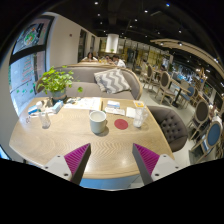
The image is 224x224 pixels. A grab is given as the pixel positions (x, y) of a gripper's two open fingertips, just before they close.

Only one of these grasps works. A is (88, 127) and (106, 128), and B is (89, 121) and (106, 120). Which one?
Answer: B

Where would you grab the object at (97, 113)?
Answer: [[89, 119], [106, 120]]

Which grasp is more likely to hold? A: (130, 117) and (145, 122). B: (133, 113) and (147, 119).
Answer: B

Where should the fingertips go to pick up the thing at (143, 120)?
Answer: [[134, 112], [147, 118]]

